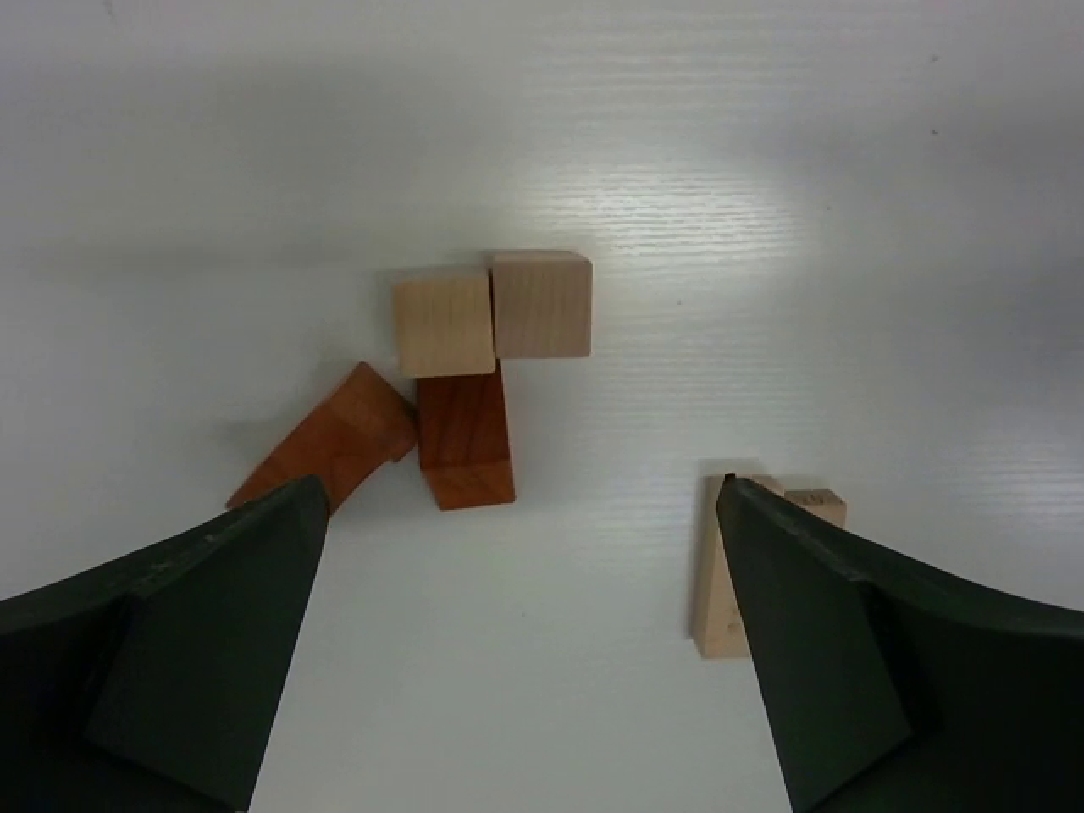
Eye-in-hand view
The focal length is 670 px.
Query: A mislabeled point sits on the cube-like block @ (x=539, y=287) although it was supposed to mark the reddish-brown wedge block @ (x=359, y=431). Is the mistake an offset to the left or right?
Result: right
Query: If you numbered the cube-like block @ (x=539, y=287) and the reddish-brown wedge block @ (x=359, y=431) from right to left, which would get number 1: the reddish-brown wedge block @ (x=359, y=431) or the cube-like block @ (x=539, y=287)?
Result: the cube-like block
